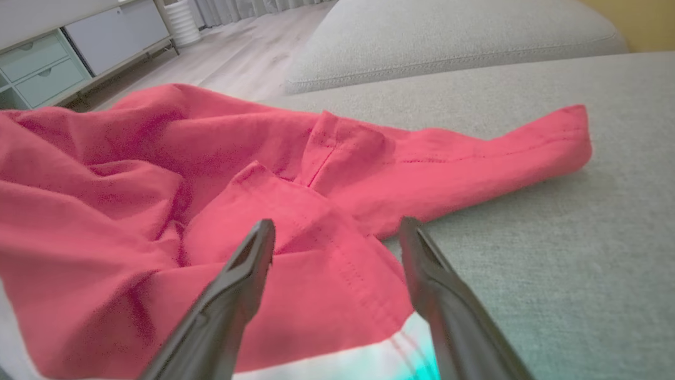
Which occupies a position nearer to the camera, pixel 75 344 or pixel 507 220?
pixel 75 344

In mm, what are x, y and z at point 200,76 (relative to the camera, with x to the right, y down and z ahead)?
(-885, -735, 2002)

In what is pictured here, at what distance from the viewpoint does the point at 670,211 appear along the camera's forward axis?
0.453ft

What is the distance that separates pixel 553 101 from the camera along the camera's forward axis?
22.9 cm

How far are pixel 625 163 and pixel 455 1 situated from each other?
0.540 metres

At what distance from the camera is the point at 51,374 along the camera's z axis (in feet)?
0.342

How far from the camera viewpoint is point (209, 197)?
0.186 metres

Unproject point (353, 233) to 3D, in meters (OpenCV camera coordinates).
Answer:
(0.007, 0.020, 0.141)

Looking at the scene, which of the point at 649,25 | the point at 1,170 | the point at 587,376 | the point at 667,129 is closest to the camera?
the point at 587,376

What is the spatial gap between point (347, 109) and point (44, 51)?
2293 mm

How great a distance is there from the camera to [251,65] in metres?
1.939

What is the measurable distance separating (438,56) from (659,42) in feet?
0.957

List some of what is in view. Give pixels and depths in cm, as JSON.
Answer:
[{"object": "red cloth", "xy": [181, 203], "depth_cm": 18.0}]

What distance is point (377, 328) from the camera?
108 millimetres

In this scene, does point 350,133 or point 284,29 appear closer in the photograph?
point 350,133

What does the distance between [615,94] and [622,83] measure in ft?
0.080

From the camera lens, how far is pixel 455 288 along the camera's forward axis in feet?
0.249

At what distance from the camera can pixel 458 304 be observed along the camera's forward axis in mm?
72
